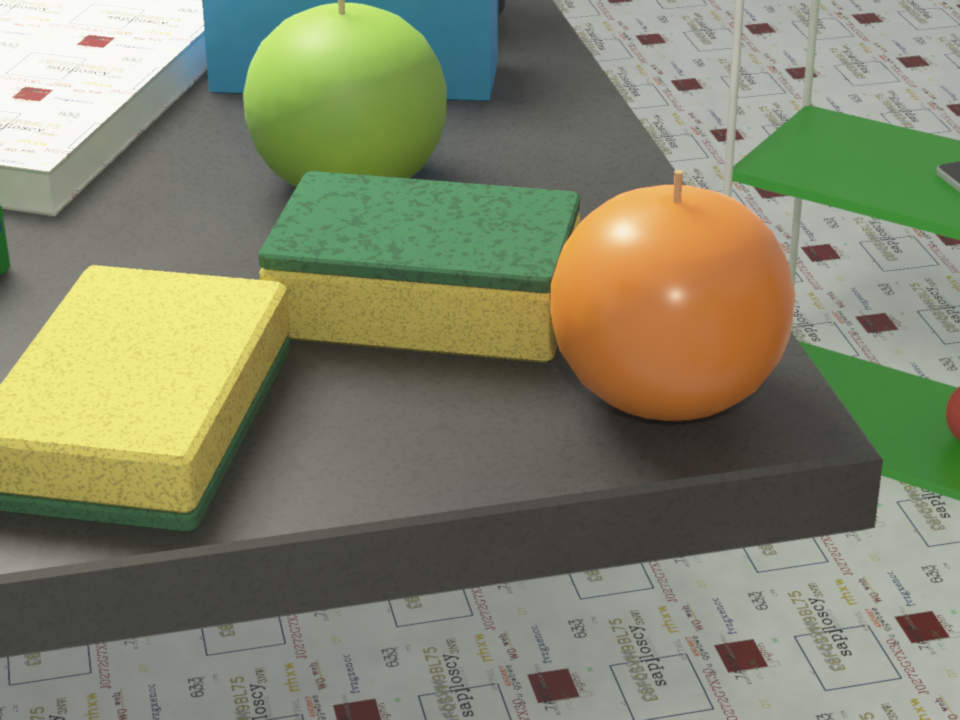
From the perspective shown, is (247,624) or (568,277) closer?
(568,277)

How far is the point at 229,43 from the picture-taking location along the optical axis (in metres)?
0.839

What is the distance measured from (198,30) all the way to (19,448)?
1.083 ft

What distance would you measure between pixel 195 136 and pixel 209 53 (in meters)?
0.046

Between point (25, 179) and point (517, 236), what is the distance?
204 mm

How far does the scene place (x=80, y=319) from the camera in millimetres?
638

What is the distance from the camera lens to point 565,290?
24.08 inches

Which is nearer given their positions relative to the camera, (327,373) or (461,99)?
(327,373)

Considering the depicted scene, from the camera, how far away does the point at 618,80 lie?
9.503 ft

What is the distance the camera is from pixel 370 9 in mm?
748

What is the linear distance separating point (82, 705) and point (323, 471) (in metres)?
1.206

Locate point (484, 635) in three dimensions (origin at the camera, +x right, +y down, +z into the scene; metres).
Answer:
(0.004, 0.251, 1.827)

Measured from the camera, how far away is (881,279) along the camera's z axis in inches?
94.09

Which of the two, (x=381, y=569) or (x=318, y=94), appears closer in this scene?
(x=381, y=569)

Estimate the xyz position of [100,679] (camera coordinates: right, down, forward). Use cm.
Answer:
(-33.7, 28.3, 177.8)

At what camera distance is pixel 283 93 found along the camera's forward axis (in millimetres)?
727

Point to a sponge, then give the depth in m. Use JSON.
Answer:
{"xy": [421, 264], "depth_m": 0.654}

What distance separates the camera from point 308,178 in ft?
2.324
